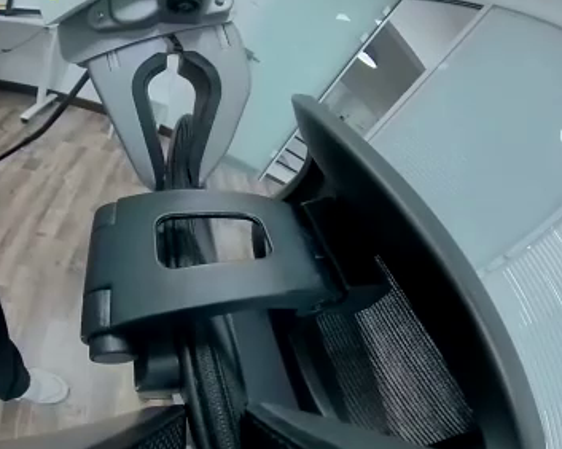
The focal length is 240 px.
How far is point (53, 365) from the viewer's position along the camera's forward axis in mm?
577

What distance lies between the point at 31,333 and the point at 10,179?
1106mm

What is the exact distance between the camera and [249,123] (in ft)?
8.955

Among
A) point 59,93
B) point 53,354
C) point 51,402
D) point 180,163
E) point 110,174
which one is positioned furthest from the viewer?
point 59,93

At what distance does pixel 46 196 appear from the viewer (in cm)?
109.5

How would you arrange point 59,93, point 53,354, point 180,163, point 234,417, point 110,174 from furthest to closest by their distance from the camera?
point 59,93 → point 110,174 → point 53,354 → point 180,163 → point 234,417

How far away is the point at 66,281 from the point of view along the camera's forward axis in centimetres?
86.1

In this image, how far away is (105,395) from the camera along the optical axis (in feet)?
2.101

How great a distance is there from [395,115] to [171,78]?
6.373 ft

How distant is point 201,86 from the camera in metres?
0.175

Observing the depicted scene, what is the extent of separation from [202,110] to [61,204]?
1.586 m

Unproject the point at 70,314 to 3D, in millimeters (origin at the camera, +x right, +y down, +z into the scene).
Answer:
(-944, 360, 773)

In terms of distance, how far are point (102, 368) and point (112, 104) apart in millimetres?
1094

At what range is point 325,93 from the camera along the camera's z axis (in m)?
2.705

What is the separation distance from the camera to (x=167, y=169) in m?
0.166

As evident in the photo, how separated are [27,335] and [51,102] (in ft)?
8.121

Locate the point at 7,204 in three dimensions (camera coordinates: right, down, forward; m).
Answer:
(-1.518, -0.245, 0.873)

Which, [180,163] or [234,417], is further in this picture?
[180,163]

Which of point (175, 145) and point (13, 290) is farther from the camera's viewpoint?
point (13, 290)

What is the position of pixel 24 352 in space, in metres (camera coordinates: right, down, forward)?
(-1.014, 0.452, 0.524)

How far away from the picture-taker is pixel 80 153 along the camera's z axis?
153.9cm

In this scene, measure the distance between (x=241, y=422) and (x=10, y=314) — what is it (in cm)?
124.9

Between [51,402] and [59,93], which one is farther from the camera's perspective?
[59,93]
